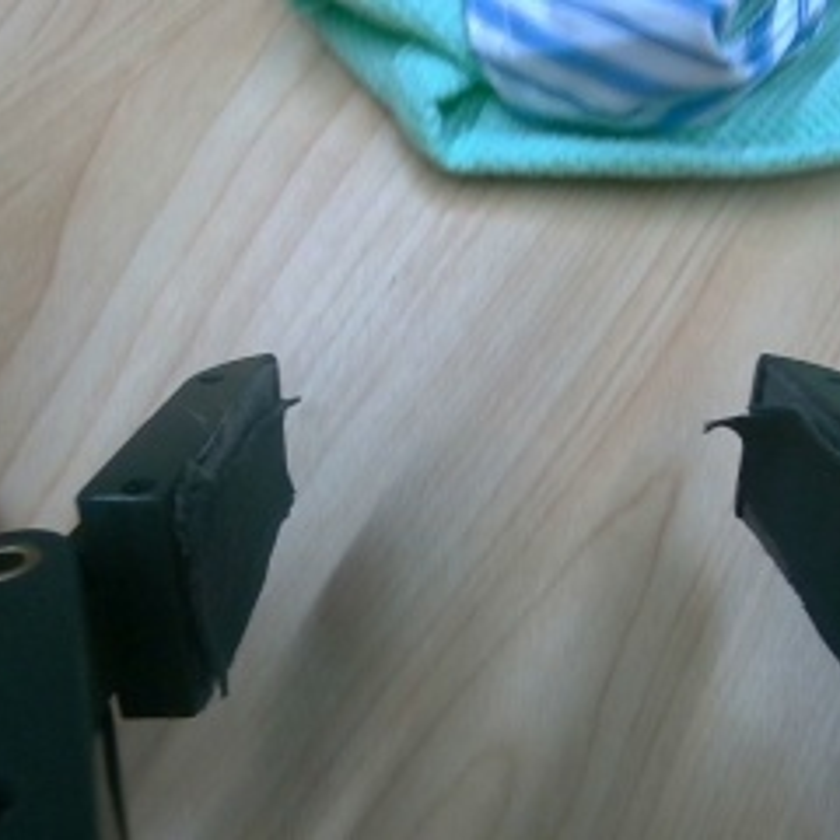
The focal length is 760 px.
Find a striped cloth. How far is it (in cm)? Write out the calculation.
Position in the image: (624, 64)
Edges: (481, 66), (778, 66)
Size in pixels = 778 - 481 = 297 px
True size ≈ 5.3 cm
Depth = focal length · true size / size in pixels = 760 · 5.3 / 297 = 13.6 cm
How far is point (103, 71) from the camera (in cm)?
16.4
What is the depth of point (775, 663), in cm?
11.1
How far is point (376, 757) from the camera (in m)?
0.107
